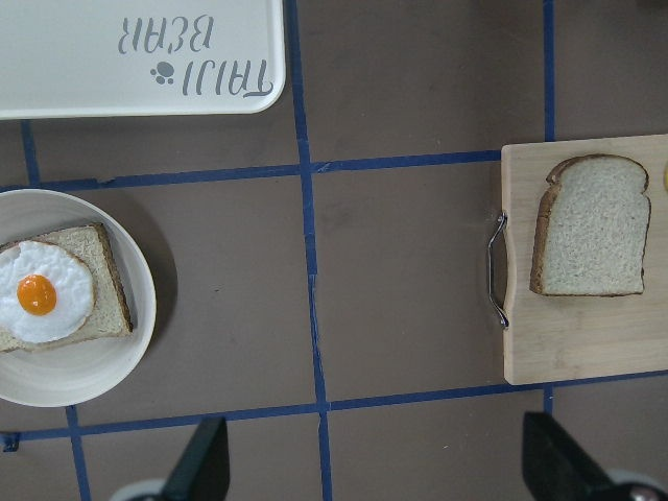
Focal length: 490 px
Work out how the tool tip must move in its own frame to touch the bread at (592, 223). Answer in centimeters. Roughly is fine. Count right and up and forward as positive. [23, 5, 30]
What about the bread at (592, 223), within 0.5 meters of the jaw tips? yes
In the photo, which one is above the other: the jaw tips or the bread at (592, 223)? the bread at (592, 223)
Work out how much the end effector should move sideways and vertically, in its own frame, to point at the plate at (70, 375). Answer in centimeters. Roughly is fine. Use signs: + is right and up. [-26, -9]
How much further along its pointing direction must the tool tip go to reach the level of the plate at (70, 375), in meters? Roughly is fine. 0.29
